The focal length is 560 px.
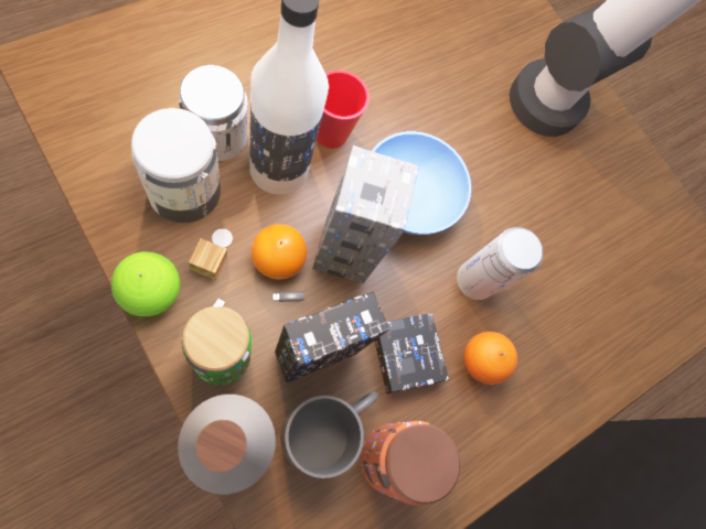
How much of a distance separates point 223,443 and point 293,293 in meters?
0.343

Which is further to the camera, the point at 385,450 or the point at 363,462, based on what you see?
the point at 363,462

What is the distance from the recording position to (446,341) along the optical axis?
701 millimetres

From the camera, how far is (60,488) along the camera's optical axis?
118.6 cm

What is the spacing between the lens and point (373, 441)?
0.598 m

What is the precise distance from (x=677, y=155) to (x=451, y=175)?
4.456 feet

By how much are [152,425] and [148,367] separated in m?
0.131

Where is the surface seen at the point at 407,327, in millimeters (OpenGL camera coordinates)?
(65, -76, -667)

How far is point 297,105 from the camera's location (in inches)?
21.01

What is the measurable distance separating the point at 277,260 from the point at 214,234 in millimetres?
103

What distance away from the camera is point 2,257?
1.301m

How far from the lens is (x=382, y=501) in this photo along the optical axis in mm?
632

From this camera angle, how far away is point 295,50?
0.483 metres

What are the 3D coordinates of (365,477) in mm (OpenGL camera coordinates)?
(14, -239, -628)

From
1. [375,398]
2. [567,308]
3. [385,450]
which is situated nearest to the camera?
[385,450]

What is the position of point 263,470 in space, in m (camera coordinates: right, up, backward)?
(-0.071, -0.162, -0.440)

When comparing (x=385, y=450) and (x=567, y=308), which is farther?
(x=567, y=308)

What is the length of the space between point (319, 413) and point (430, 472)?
0.162 metres

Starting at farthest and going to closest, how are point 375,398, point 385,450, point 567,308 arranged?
point 567,308, point 375,398, point 385,450

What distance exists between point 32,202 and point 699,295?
139.3 cm

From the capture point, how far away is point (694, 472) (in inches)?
34.23

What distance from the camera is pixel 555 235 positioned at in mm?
774

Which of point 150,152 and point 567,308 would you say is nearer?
point 150,152
